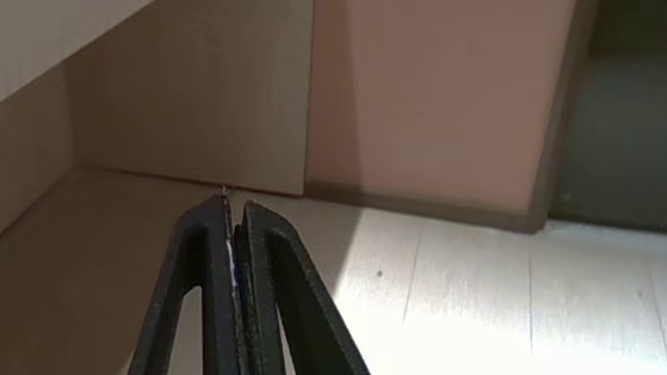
Point (x=585, y=358) sits 4.2 ft from the camera.
For point (x=601, y=233) versus point (x=147, y=259), closer to the camera is point (x=147, y=259).
Taking depth into account, point (x=338, y=170) and point (x=508, y=104) are 1.1 ft apart.
Point (x=473, y=189) lies at roughly 5.3 ft from the camera.
Relative to the camera, point (x=508, y=104) sits at a depth of 5.0 ft.
Measured point to point, point (x=474, y=229) and point (x=147, y=259) are 2.1 ft apart.
Point (x=474, y=229) appears at a camera distance of 5.3 ft.
